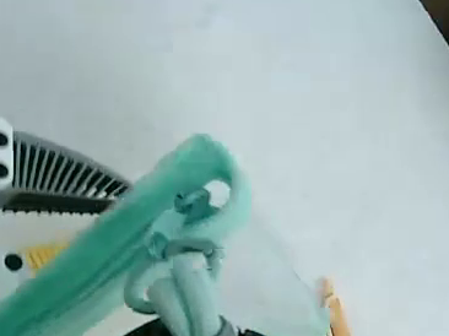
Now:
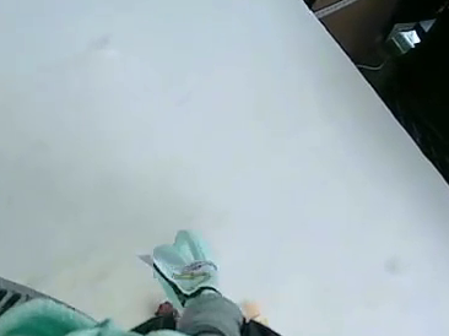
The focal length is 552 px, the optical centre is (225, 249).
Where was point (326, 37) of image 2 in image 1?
[428, 21]
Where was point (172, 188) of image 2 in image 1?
[263, 162]
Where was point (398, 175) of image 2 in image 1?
out of view
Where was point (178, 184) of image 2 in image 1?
[269, 159]
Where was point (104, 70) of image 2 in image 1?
[210, 43]
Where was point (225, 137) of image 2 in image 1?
[317, 117]
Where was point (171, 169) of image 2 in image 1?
[263, 144]
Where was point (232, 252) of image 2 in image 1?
[314, 228]
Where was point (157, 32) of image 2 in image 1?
[263, 8]
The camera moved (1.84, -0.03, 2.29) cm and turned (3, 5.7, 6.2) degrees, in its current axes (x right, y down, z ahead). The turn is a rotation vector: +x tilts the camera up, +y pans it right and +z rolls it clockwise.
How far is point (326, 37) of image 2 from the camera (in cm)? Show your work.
In image 1: (428, 21)
Lens distortion: small
Corrected for the turn = (428, 21) rotated by (-3, -5.7, -6.2) degrees = (342, 43)
Shift in x = 342 - 326 = 16 px
Pixels from centre = 342 - 225 = 117 px
Depth = (focal length * move right - pixels from centre * move ahead) / shift = (552 * 1.84 - 117 * 2.29) / 16 = (1015.68 - 267.93) / 16 = 747.75 / 16 = 46.7 cm
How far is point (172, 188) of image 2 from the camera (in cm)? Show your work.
In image 1: (263, 162)
Lens distortion: small
Corrected for the turn = (263, 162) rotated by (-3, -5.7, -6.2) degrees = (200, 191)
Shift in x = 200 - 172 = 28 px
Pixels from centre = 200 - 225 = -25 px
Depth = (focal length * move right - pixels from centre * move ahead) / shift = (552 * 1.84 - (-25) * 2.29) / 28 = (1015.68 - (-57.25)) / 28 = 1072.93 / 28 = 38.3 cm
